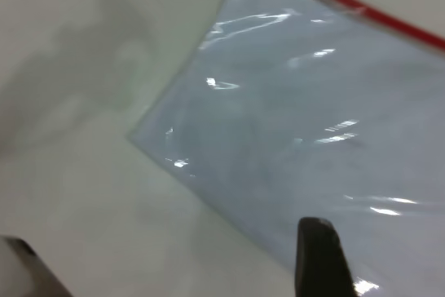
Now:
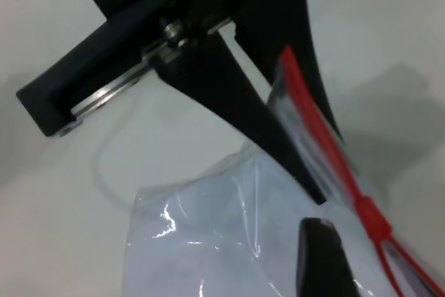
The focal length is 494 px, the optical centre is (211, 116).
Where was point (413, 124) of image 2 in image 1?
[316, 4]
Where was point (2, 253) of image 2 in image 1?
[87, 178]
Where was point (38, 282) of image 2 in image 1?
[125, 180]
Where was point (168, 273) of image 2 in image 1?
[211, 133]
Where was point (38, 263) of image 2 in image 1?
[119, 171]
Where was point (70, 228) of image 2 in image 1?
[130, 142]
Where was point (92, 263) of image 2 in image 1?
[158, 152]
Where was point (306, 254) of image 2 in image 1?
on the gripper
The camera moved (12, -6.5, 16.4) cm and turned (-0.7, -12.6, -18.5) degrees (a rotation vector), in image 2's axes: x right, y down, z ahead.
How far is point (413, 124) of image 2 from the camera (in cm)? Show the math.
Same point in image 1: (316, 4)
Lens distortion: small
Without the rotation = (316, 4) rotated by (0.7, 12.6, 18.5) degrees = (471, 49)
Parallax in y = 49 - 124 = -75 px
Pixels from centre = 49 - 116 = -67 px
Depth = (focal length * move down - pixels from centre * move ahead) / parallax = (494 * (-6.5) - (-67) * 16.4) / (-75) = (-3211 - (-1098.8)) / (-75) = -2112.2 / (-75) = 28.2 cm
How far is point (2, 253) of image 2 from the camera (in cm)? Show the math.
Same point in image 1: (87, 178)
Lens distortion: small
Without the rotation = (87, 178) rotated by (0.7, 12.6, 18.5) degrees = (185, 146)
Parallax in x = 185 - 2 = 183 px
Pixels from centre = 185 - 211 = -26 px
Depth = (focal length * move right - pixels from centre * move ahead) / parallax = (494 * 12 - (-26) * 16.4) / 183 = (5928 - (-426.4)) / 183 = 6354.4 / 183 = 34.7 cm
